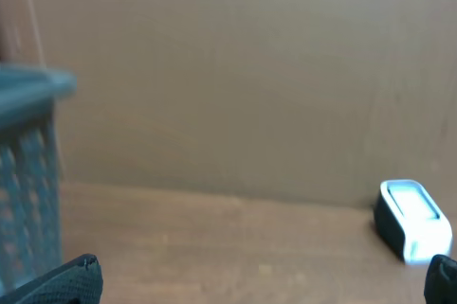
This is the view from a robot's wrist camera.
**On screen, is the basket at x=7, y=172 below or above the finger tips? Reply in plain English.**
In the image, the basket at x=7, y=172 is above the finger tips.

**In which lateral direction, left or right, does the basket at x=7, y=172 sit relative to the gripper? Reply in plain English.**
Should be left.

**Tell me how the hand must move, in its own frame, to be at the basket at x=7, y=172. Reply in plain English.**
You'd move 7.2 inches to the left, 1.2 inches down and 4.9 inches forward.

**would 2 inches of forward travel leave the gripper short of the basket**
Yep.

